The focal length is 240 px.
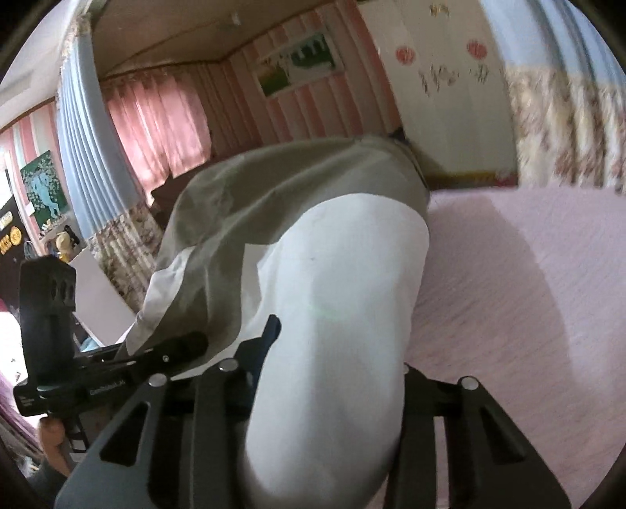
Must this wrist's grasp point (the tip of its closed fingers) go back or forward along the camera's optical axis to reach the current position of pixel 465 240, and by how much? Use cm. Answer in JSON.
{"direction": "forward", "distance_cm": 14.2}

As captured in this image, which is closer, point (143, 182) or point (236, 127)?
point (143, 182)

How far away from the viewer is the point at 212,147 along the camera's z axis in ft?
9.141

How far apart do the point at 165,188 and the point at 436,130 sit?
291.9 cm

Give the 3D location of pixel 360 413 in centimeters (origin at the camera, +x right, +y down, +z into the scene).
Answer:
(1.4, 4.7, 6.1)

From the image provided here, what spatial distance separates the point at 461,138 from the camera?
73.68 inches

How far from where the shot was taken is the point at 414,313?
21.5cm

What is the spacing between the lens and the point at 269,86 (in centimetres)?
282.0

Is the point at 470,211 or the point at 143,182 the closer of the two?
the point at 470,211

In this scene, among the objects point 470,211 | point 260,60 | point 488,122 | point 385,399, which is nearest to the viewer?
point 385,399

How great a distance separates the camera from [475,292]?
0.655ft

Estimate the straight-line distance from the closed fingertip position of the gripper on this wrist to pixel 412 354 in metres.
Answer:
0.104

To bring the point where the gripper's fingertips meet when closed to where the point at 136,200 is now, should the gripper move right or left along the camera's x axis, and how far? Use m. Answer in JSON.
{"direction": "left", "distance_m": 0.986}

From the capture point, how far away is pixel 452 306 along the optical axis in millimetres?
201

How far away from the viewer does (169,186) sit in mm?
2244

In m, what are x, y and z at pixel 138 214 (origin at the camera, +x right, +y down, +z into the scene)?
(-0.970, -0.241, 1.064)

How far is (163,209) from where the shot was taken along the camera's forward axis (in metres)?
2.169

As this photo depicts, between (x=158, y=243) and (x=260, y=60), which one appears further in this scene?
(x=260, y=60)

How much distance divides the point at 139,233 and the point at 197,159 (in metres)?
1.961

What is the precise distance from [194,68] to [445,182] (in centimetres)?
357.8

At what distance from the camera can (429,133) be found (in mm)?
2011

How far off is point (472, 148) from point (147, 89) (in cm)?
363.9

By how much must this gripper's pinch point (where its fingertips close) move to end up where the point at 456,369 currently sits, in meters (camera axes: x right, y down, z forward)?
(0.108, 0.049, 0.018)

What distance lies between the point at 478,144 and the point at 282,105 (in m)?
2.626

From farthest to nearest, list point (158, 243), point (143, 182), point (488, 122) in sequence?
point (143, 182)
point (488, 122)
point (158, 243)

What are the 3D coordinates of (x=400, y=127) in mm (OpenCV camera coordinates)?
(1085, -1639, 2567)

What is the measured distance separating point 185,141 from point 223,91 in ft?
3.814
